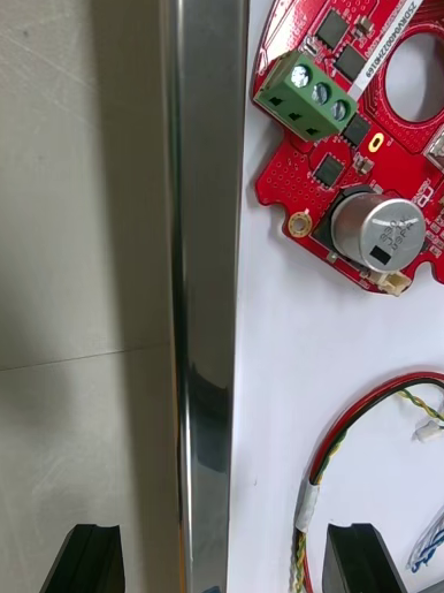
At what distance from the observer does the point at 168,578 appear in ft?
0.509

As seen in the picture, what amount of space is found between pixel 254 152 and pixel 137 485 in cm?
9.9

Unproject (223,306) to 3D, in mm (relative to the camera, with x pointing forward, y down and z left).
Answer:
(102, 2, 0)

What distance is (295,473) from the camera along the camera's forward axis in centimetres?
16.0

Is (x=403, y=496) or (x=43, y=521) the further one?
(x=403, y=496)

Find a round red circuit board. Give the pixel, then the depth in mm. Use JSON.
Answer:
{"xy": [407, 123], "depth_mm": 112}

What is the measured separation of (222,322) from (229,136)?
4.0 cm

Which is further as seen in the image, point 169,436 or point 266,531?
point 266,531

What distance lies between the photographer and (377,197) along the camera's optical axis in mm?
109

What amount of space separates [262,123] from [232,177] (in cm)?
2.3

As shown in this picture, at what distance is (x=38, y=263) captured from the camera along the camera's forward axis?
0.097 meters

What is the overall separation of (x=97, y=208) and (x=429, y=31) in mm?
86

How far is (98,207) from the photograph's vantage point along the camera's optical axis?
0.321 feet

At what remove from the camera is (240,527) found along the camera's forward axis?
0.524ft

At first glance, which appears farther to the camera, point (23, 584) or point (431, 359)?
point (431, 359)

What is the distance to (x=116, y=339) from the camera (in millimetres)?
111

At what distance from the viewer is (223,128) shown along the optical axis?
8.7cm

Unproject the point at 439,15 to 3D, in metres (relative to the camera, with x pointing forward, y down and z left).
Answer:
(0.104, -0.063, -0.049)
